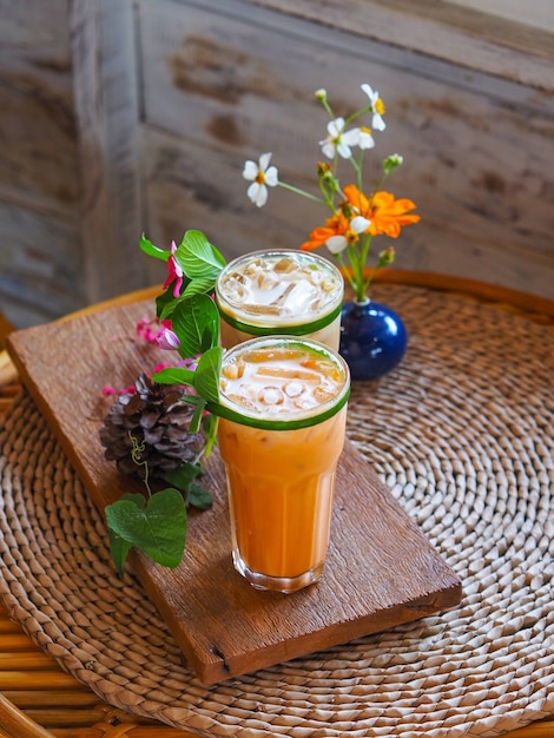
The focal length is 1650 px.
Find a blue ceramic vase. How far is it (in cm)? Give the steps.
Location: (371, 340)
Endpoints: (365, 301), (376, 379)
Apparent size = √((376 − 365)² + (379 − 301)²) = 79 px
Actual size ≈ 6.0 cm
Depth = focal length × actual size ÷ apparent size = 1650 × 6.0 ÷ 79 = 125.3 cm
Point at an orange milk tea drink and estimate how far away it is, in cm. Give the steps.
Location: (282, 456)
Endpoints: (279, 591), (282, 336)
Apparent size = √((282 − 279)² + (591 − 336)²) = 255 px
Actual size ≈ 15.8 cm
Depth = focal length × actual size ÷ apparent size = 1650 × 15.8 ÷ 255 = 102.2 cm
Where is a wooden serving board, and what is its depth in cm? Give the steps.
Location: (206, 573)
Endpoints: (8, 343), (380, 630)
Apparent size = √((380 − 8)² + (630 − 343)²) = 470 px
Actual size ≈ 30.6 cm
Depth = focal length × actual size ÷ apparent size = 1650 × 30.6 ÷ 470 = 107.4 cm
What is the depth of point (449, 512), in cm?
116.4
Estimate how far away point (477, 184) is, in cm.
156.0
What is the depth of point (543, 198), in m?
1.52
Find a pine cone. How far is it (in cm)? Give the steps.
Location: (151, 429)
Endpoints: (100, 432), (202, 433)
Apparent size = √((202 − 100)² + (433 − 432)²) = 102 px
Actual size ≈ 6.9 cm
Depth = focal length × actual size ÷ apparent size = 1650 × 6.9 ÷ 102 = 111.6 cm
